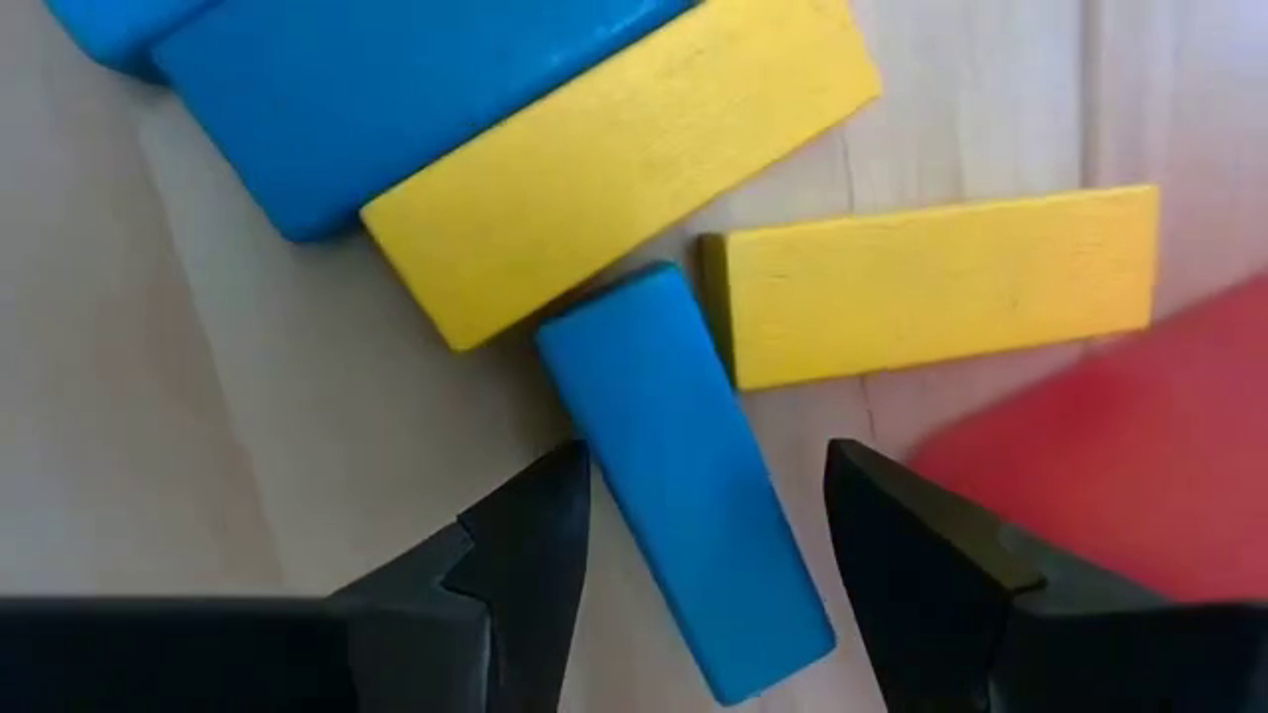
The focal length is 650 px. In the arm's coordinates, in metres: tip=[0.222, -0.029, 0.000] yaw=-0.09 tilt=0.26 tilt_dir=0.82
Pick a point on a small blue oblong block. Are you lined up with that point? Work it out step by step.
Small blue oblong block: pixel (684, 478)
Spot straight below the gripper: (707, 468)
Offset right in the picture ≈ -0.007 m
Offset up in the picture ≈ 0.002 m
Picture right, in the arm's axes = (cos(yaw), sin(yaw)) = (cos(-0.09), sin(-0.09)) = (0.996, -0.090)
Picture up, in the arm's axes = (-sin(yaw), cos(yaw)) = (0.090, 0.996)
Move = offset right · picture right + offset up · picture up = -0.007 · (0.996, -0.090) + 0.002 · (0.090, 0.996) = (-0.007, 0.003) m
New position = tip + move = (0.222, -0.029) + (-0.007, 0.003) = (0.215, -0.026) m
Distance to move = √((-0.007)² + 0.003²) = 0.008 m
Lined up (within 0.02 m)? 0.008 < 0.02, so yes
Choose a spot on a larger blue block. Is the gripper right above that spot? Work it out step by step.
Larger blue block: pixel (377, 90)
Spot straight below the gripper: (707, 468)
Offset right in the picture ≈ -0.048 m
Offset up in the picture ≈ 0.057 m
Picture right, in the arm's axes = (cos(yaw), sin(yaw)) = (cos(-0.09), sin(-0.09)) = (0.996, -0.090)
Picture up, in the arm's axes = (-sin(yaw), cos(yaw)) = (0.090, 0.996)
Move = offset right · picture right + offset up · picture up = -0.048 · (0.996, -0.090) + 0.057 · (0.090, 0.996) = (-0.043, 0.061) m
New position = tip + move = (0.222, -0.029) + (-0.043, 0.061) = (0.179, 0.032) m
Distance to move = √((-0.043)² + 0.061²) = 0.075 m
Lined up (within 0.02 m)? 0.075 ≥ 0.02, so no
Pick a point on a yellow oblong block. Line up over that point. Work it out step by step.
Yellow oblong block: pixel (627, 169)
Spot straight below the gripper: (707, 468)
Offset right in the picture ≈ -0.015 m
Offset up in the picture ≈ 0.047 m
Picture right, in the arm's axes = (cos(yaw), sin(yaw)) = (cos(-0.09), sin(-0.09)) = (0.996, -0.090)
Picture up, in the arm's axes = (-sin(yaw), cos(yaw)) = (0.090, 0.996)
Move = offset right · picture right + offset up · picture up = -0.015 · (0.996, -0.090) + 0.047 · (0.090, 0.996) = (-0.011, 0.048) m
New position = tip + move = (0.222, -0.029) + (-0.011, 0.048) = (0.211, 0.019) m
Distance to move = √((-0.011)² + 0.048²) = 0.049 m
Lined up before moving (within 0.02 m)? 0.049 ≥ 0.02, so no
